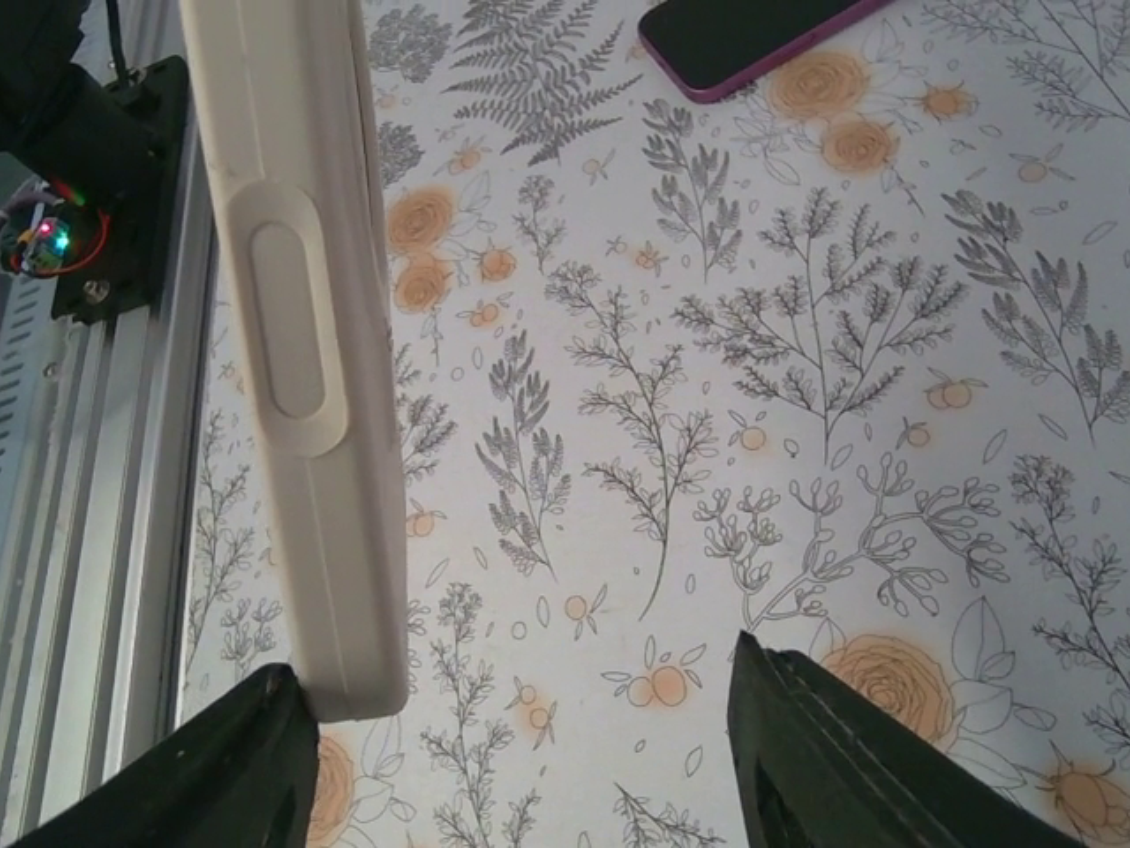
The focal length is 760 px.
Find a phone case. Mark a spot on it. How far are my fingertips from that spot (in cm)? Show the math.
Where the fingertips would meet: at (537, 700), depth ≈ 9.5 cm
Phone case: at (278, 57), depth ≈ 6.9 cm
Ahead = object depth - fingertip depth = 6.9 - 9.5 = -2.6 cm
Right of the fingertips ≈ -2.4 cm
Down from the fingertips ≈ -6.8 cm
Straight-line distance = √(ahead² + right² + down²) = √((-2.6)² + (-2.4)² + (-6.8)²) = 7.7 cm
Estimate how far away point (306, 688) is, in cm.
8.4
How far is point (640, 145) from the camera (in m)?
0.354
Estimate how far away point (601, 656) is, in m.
0.265
